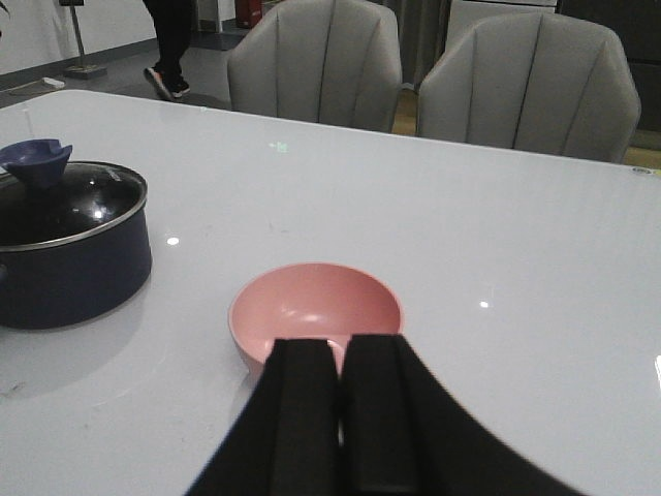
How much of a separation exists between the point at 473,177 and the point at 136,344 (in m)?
0.54

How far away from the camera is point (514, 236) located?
62.0cm

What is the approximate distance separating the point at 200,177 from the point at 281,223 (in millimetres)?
181

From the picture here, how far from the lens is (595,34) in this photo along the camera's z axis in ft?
3.80

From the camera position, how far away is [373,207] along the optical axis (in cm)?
67.3

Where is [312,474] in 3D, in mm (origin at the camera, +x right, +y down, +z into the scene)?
(-2, 35, 75)

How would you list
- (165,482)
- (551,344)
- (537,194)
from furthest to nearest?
(537,194) > (551,344) > (165,482)

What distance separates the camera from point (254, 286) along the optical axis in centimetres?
42.3

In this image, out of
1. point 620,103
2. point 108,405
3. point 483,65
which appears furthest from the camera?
point 483,65

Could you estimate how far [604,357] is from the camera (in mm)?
444

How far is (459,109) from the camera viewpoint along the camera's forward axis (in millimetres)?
1247

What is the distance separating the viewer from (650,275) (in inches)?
21.90

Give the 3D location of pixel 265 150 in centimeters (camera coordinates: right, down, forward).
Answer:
(-10.1, -14.1, 83.4)

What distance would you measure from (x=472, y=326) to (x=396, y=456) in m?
0.42

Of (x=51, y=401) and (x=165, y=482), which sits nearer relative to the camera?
(x=165, y=482)

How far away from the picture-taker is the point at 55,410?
1.237ft

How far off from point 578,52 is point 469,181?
2.102 ft

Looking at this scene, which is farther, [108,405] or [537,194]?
[537,194]

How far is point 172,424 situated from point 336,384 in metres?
0.31

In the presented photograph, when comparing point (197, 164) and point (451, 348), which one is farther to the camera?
point (197, 164)

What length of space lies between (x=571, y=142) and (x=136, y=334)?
42.71 inches

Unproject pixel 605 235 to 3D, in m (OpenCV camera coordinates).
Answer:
(0.340, -0.001, 0.627)

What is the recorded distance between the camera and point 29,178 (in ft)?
1.46
